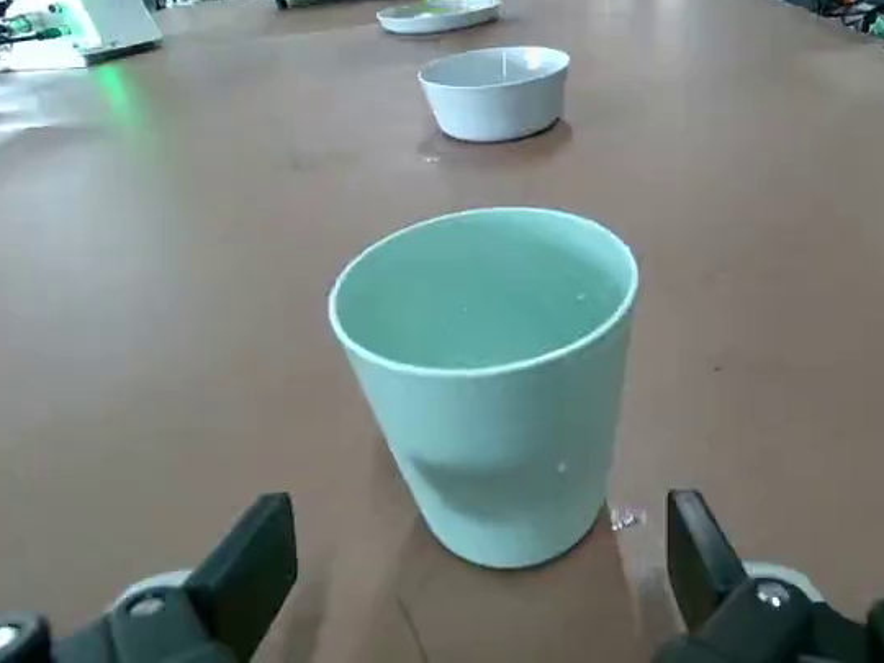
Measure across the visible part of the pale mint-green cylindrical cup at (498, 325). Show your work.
Physical size ≈ 10.0 cm
Edges: (446, 215), (593, 526)
Size in pixels = √((593 - 446)² + (526 - 215)²) = 344 px
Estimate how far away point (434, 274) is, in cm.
19.3
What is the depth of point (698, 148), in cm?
43.8
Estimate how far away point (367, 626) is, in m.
0.169
